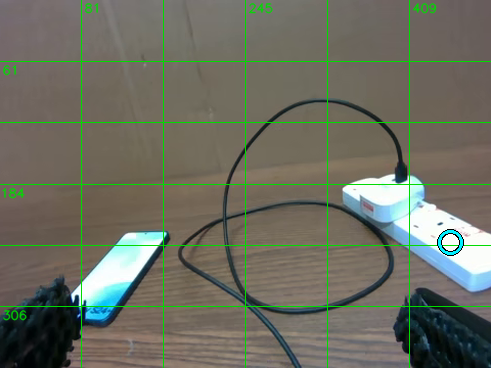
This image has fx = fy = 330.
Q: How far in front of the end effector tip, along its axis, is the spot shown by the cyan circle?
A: 200 mm
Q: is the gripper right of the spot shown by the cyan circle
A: Nope
